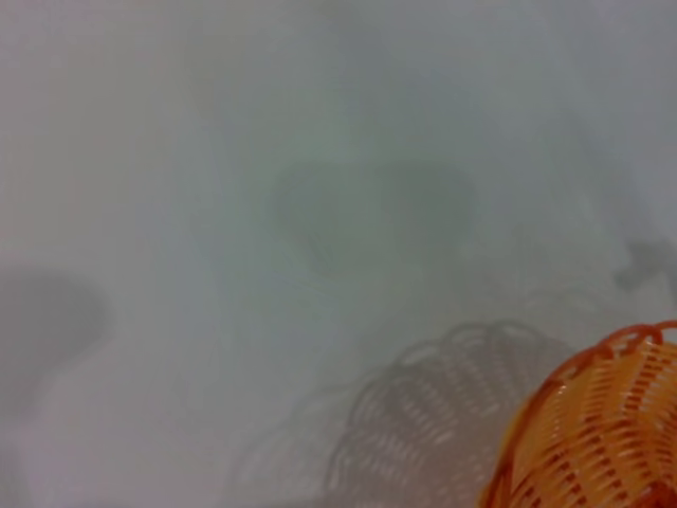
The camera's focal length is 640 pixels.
The actual distance between the spot at pixel column 487, row 320 and the spot at pixel column 133, row 161 is close to 17.1 cm.
The spot at pixel column 172, row 205 is at a depth of 24.7 cm.
Comparing the spot at pixel column 236, row 115 and the spot at pixel column 640, row 15, the more distant object is the spot at pixel column 640, row 15.
The camera sees the spot at pixel column 380, row 453 at a depth of 25.0 cm.
